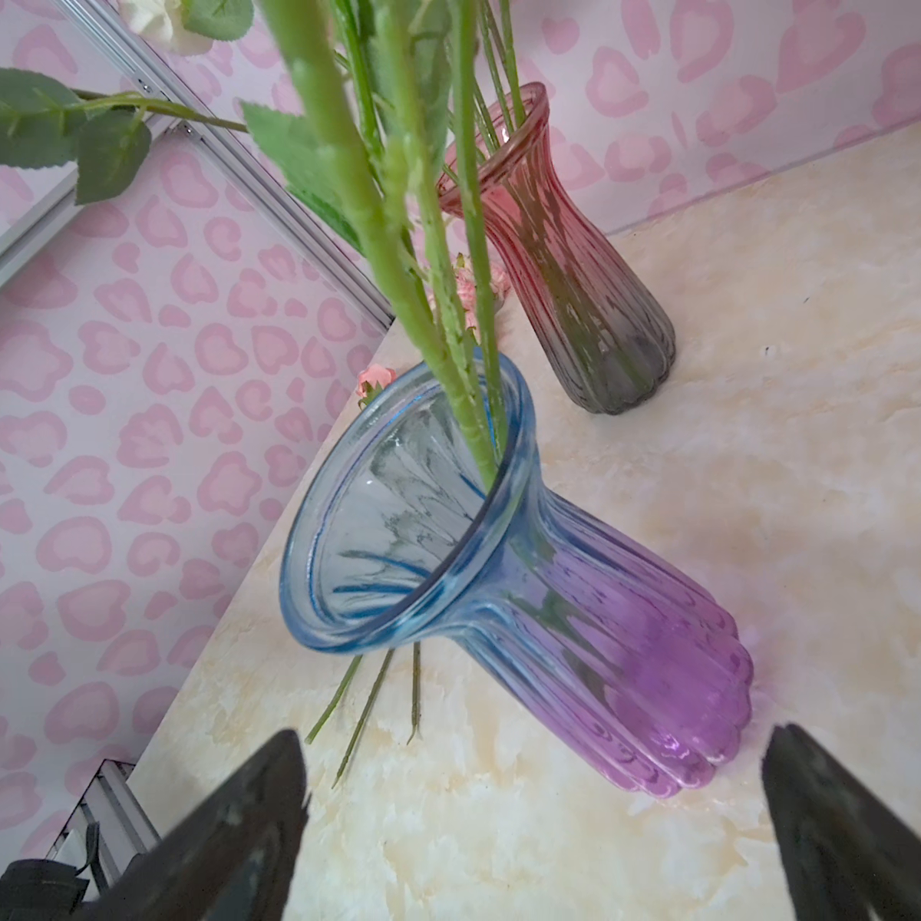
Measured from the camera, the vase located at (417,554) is 19.3 cm away.
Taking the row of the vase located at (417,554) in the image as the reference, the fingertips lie below it.
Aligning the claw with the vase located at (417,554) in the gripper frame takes 4.1 cm to the left and 2.8 cm down.
